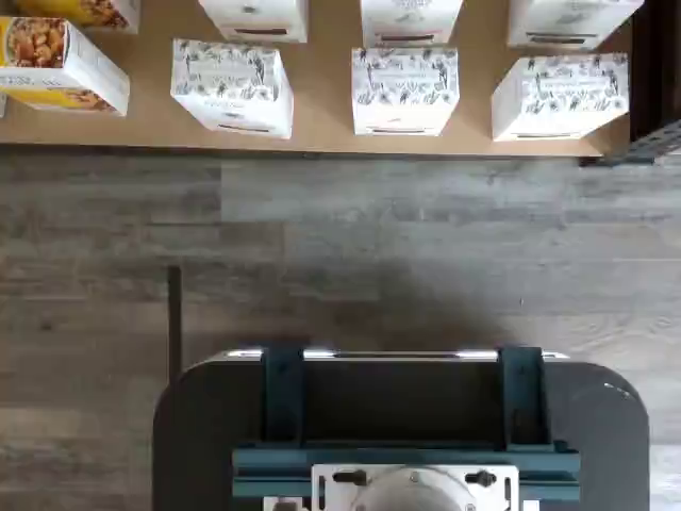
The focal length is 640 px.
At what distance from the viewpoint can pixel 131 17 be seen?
90.3 centimetres

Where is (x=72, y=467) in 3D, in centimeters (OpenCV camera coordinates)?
(-42.6, 30.8, 99.4)

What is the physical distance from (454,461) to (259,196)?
0.56 meters

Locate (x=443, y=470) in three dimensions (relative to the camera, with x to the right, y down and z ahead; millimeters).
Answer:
(83, 180, 571)

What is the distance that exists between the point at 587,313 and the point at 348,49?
1.736 ft

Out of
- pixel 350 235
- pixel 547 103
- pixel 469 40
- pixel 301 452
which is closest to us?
pixel 301 452

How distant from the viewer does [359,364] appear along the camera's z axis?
653 mm

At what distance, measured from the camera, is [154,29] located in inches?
36.65

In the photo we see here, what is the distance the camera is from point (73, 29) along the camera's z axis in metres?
0.74

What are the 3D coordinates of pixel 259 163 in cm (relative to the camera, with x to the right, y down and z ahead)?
(-14.0, -16.1, 99.3)

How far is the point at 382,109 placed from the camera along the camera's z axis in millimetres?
761

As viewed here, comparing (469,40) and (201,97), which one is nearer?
(201,97)

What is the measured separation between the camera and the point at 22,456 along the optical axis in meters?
1.00

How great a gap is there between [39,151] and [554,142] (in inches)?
30.47

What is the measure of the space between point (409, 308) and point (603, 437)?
1.282 feet

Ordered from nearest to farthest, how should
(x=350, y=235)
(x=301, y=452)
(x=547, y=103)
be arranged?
1. (x=301, y=452)
2. (x=547, y=103)
3. (x=350, y=235)

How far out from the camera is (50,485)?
0.99 metres

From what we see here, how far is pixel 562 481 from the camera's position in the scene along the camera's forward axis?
585 mm

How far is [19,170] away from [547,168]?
31.99 inches

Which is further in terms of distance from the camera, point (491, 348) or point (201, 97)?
point (491, 348)

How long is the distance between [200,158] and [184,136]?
0.230 feet

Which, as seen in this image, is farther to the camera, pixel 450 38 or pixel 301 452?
pixel 450 38

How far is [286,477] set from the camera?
58.4 cm
